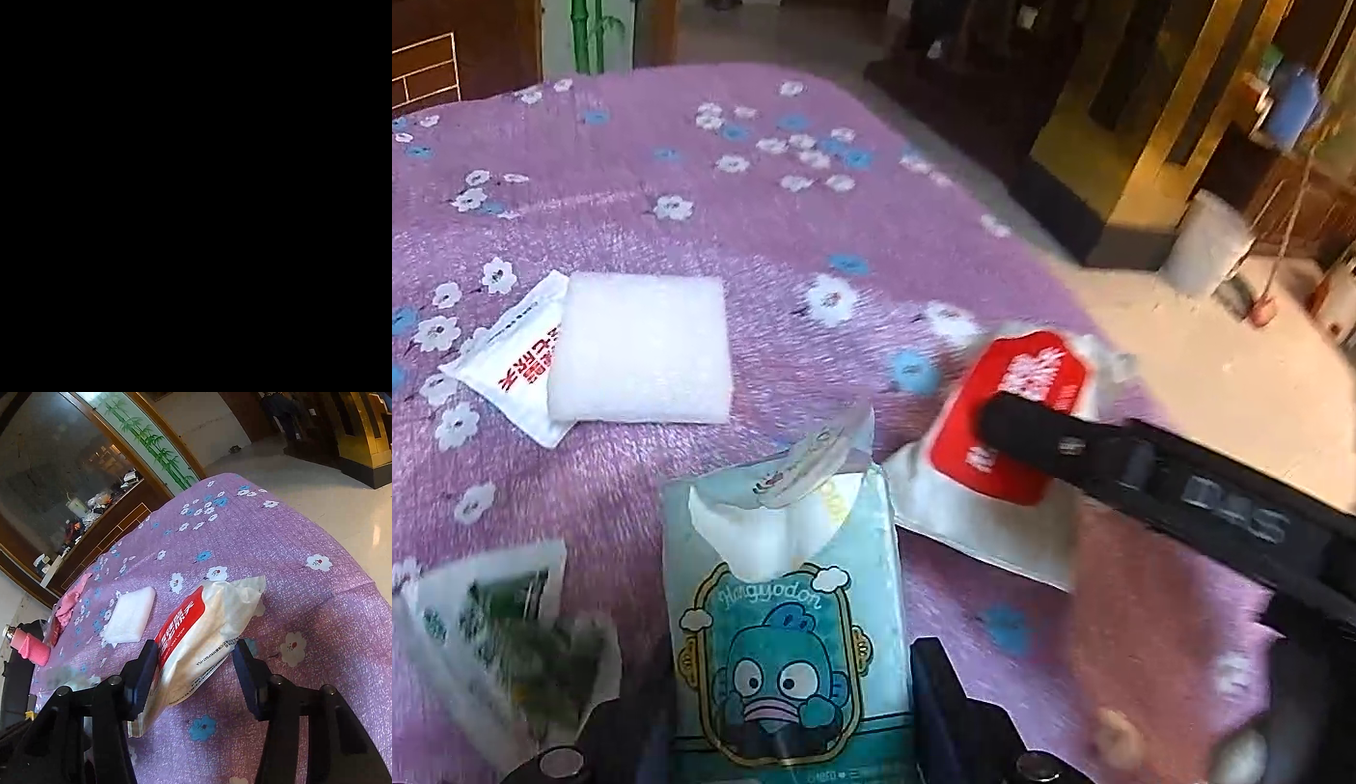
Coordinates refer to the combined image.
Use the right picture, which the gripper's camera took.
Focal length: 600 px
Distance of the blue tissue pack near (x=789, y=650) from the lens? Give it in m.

Seen from the camera, the blue tissue pack near (x=789, y=650) lies at a depth of 0.098 meters.

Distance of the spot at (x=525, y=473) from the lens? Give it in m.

Seen from the camera, the spot at (x=525, y=473) lies at a depth of 0.187 meters.

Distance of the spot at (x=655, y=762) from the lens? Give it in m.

Seen from the camera, the spot at (x=655, y=762) lies at a depth of 0.073 meters.

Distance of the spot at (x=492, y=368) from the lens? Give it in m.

Seen from the camera, the spot at (x=492, y=368) lies at a depth of 0.209 meters.

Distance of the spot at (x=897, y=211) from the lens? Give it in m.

Seen from the camera, the spot at (x=897, y=211) lies at a depth of 0.366 meters.

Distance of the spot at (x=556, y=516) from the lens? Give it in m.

Seen from the camera, the spot at (x=556, y=516) lies at a depth of 0.179 meters.

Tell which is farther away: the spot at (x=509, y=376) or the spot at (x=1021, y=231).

Of the spot at (x=509, y=376) and the spot at (x=1021, y=231), the one with the larger depth is the spot at (x=1021, y=231).

